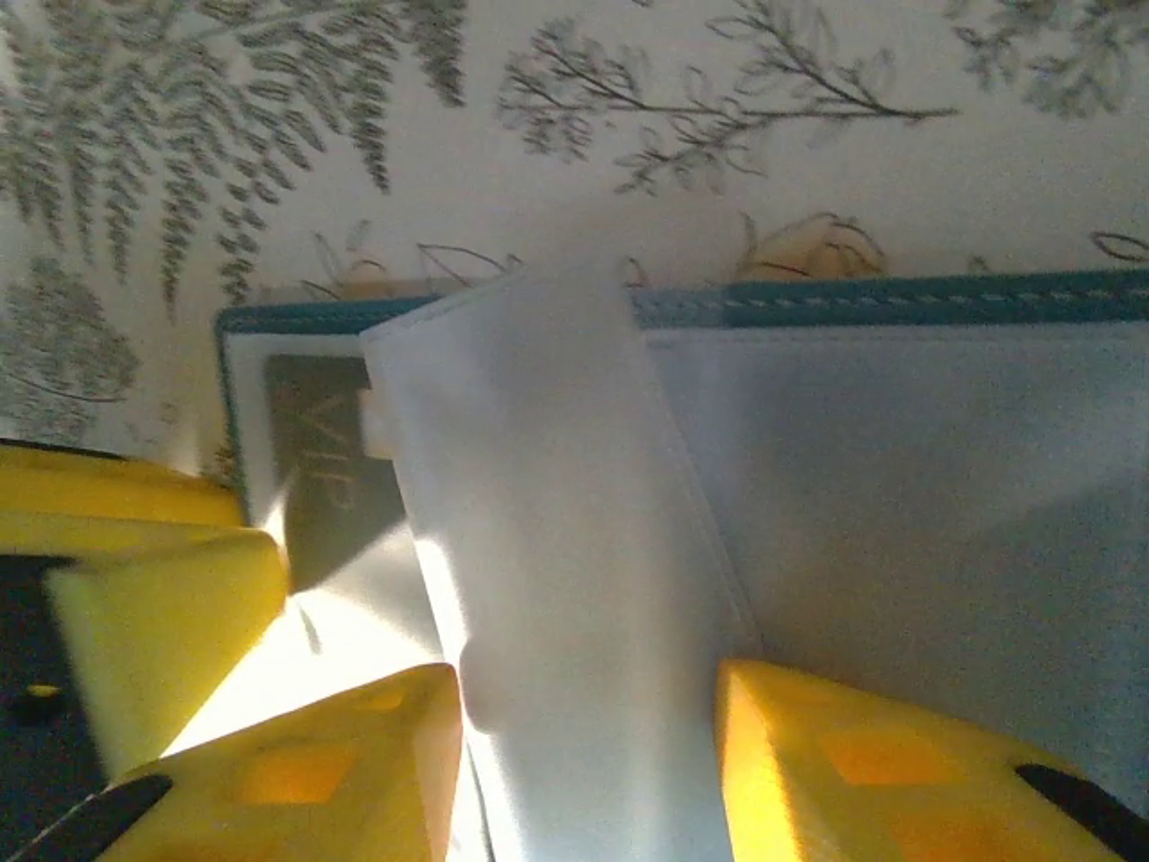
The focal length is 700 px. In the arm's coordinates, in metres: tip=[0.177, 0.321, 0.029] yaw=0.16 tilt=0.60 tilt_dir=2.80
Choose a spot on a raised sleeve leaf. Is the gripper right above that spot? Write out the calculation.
Raised sleeve leaf: pixel (539, 521)
Spot straight below the gripper: (616, 671)
Offset right in the picture ≈ -0.012 m
Offset up in the picture ≈ 0.022 m
Picture right, in the arm's axes = (cos(yaw), sin(yaw)) = (cos(0.16), sin(0.16)) = (0.987, 0.159)
Picture up, in the arm's axes = (-sin(yaw), cos(yaw)) = (-0.159, 0.987)
Move = offset right × picture right + offset up × picture up = -0.012 × (0.987, 0.159) + 0.022 × (-0.159, 0.987) = (-0.015, 0.020) m
Target = tip + move = (0.177, 0.321) + (-0.015, 0.020) = (0.162, 0.341) m
Distance to move = √((-0.015)² + 0.020²) = 0.025 m
Lined up (within 0.02 m)? 0.025 ≥ 0.02, so no
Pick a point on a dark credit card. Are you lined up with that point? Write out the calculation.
Dark credit card: pixel (333, 467)
Spot straight below the gripper: (616, 671)
Offset right in the picture ≈ -0.055 m
Offset up in the picture ≈ 0.025 m
Picture right, in the arm's axes = (cos(yaw), sin(yaw)) = (cos(0.16), sin(0.16)) = (0.987, 0.159)
Picture up, in the arm's axes = (-sin(yaw), cos(yaw)) = (-0.159, 0.987)
Move = offset right × picture right + offset up × picture up = -0.055 × (0.987, 0.159) + 0.025 × (-0.159, 0.987) = (-0.058, 0.016) m
Target = tip + move = (0.177, 0.321) + (-0.058, 0.016) = (0.119, 0.337) m
Distance to move = √((-0.058)² + 0.016²) = 0.060 m
Lined up (within 0.02 m)? 0.060 ≥ 0.02, so no
